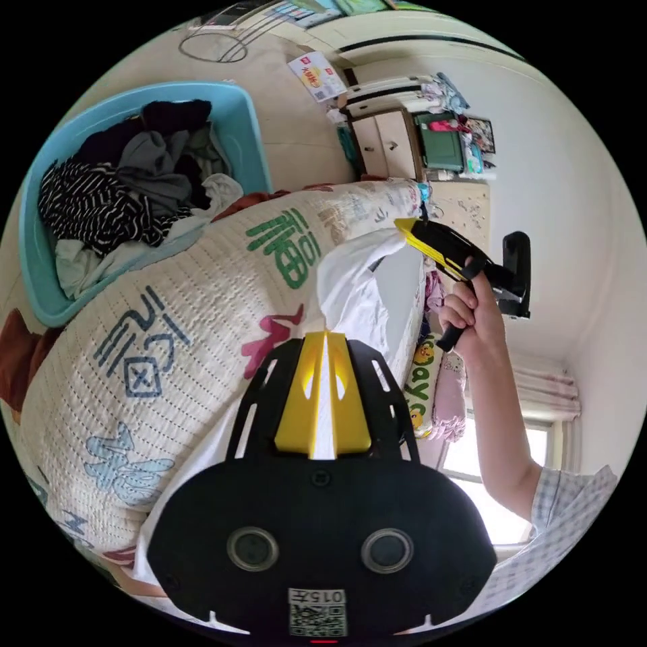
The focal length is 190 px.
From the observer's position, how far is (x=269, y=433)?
0.06m

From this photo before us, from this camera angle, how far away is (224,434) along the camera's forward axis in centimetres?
15.2

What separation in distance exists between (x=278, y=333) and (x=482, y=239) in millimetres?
2063

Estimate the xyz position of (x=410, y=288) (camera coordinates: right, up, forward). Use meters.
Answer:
(0.438, 0.211, 0.894)

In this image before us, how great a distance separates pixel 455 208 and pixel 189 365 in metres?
1.99

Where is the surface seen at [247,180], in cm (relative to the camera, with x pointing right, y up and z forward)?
(-19.4, 37.5, 36.1)

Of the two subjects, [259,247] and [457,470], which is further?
[457,470]

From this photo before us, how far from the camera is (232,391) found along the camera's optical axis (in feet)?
0.55

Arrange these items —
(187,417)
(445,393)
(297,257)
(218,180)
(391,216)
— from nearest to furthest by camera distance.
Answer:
(187,417) → (297,257) → (218,180) → (391,216) → (445,393)

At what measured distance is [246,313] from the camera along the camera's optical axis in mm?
173

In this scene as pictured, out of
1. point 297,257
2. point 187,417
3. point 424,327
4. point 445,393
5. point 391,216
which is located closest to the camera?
point 187,417

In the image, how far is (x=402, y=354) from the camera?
1.01 metres

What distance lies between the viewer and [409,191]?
0.77m

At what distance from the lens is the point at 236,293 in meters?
0.16

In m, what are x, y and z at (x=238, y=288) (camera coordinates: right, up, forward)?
(-0.081, 0.039, 0.164)

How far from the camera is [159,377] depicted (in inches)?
4.25

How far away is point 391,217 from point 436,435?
1644 mm

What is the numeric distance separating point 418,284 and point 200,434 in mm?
1323

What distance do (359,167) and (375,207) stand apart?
105.0 cm

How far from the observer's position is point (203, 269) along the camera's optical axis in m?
0.14

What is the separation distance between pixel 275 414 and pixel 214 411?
0.12 meters

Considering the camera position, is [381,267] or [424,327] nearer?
[381,267]
